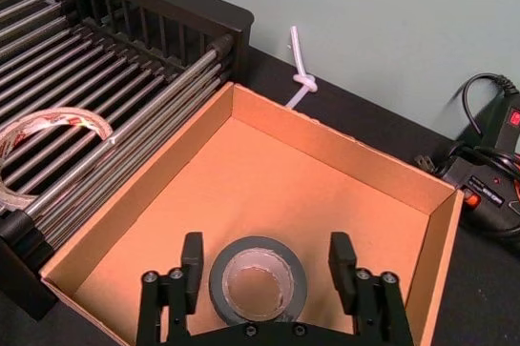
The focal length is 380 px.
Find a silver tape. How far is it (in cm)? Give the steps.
Location: (257, 243)
Edge pixels: (209, 282), (305, 276)
Apparent size = √((305 − 209)² + (282 − 276)²) = 96 px
True size ≈ 5.8 cm
Distance from the camera = focal length × true size / apparent size = 380 × 5.8 / 96 = 23.0 cm
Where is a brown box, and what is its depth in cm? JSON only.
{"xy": [328, 152], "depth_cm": 31.2}
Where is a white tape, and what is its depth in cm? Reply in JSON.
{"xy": [52, 115], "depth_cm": 30.7}
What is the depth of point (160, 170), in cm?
27.1
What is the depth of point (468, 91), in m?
0.326
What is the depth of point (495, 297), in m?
0.256
